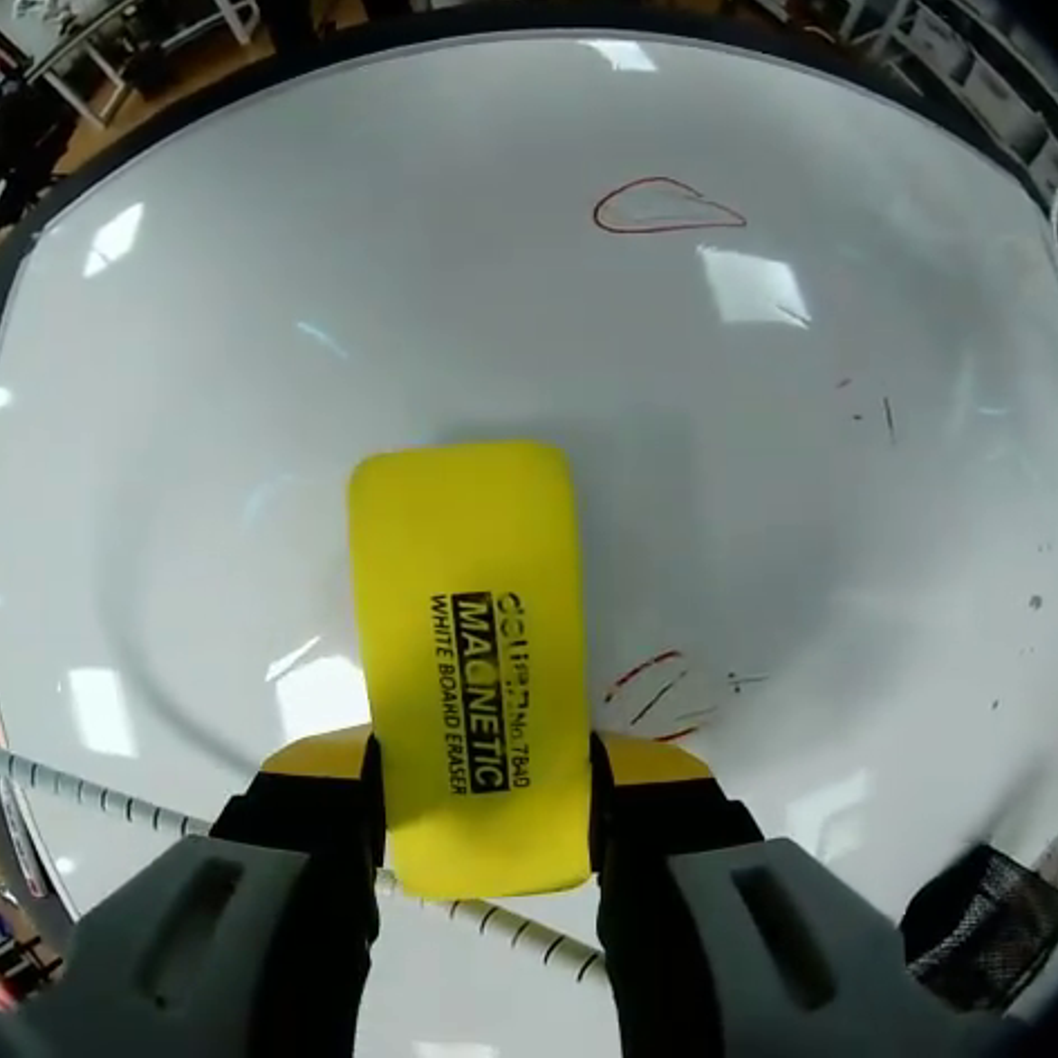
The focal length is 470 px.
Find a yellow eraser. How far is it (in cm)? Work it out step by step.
Location: (462, 530)
Edge pixels: (366, 678), (583, 663)
Apparent size = sqrt((583 - 366)**2 + (678 - 663)**2) = 218 px
Physical size ~ 4.5 cm
Distance = focal length * physical size / apparent size = 470 * 4.5 / 218 = 9.7 cm
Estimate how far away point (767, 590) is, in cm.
11.9
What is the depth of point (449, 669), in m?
0.093
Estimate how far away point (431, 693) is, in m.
0.092
